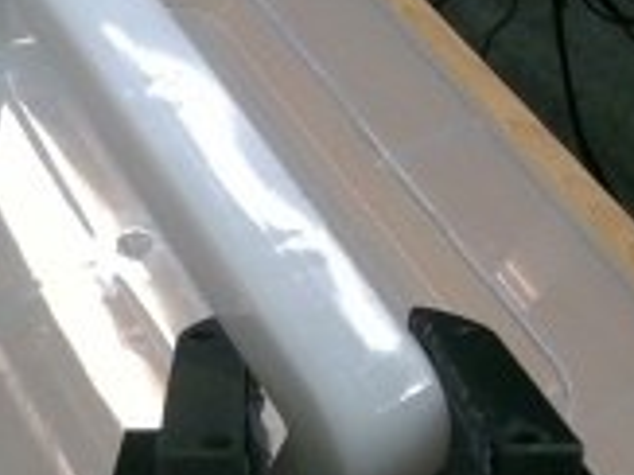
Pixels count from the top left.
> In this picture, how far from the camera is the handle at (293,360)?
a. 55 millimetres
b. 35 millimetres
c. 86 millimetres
c.
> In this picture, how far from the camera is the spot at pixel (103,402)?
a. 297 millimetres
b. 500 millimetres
a.
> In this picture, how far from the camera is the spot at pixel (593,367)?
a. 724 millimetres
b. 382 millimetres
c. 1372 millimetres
b.
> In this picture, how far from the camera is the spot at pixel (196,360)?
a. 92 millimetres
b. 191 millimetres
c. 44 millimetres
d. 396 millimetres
a.
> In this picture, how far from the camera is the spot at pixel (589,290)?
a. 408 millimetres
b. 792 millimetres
a.
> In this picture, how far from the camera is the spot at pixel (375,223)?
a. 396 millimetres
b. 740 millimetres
a.
